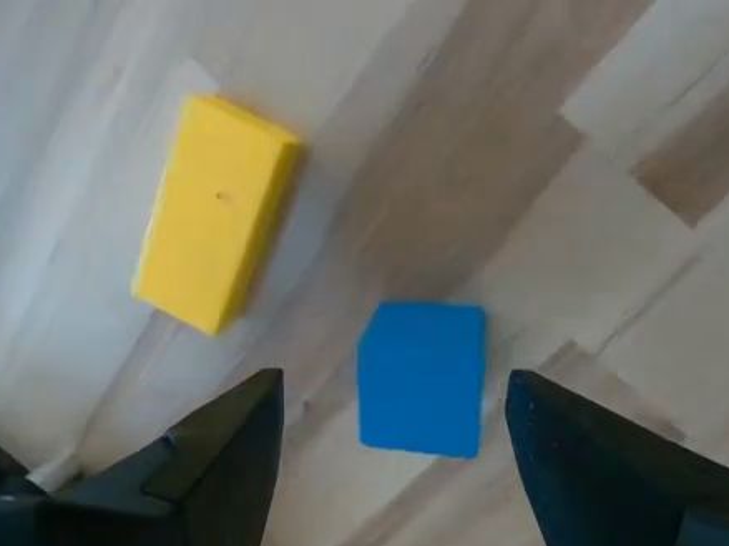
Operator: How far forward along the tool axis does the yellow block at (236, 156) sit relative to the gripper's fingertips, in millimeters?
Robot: Close to 46 millimeters.
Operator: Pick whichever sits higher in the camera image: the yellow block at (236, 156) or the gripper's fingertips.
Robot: In the camera image, the yellow block at (236, 156) appears higher than the gripper's fingertips.
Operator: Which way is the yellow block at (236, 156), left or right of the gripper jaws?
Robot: It's left for the yellow block at (236, 156).
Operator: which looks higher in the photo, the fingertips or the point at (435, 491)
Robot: In the photo, the fingertips appear higher than the point at (435, 491).
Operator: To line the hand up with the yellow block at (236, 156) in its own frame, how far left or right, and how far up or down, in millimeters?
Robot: You'd move 41 millimeters left and 44 millimeters up.
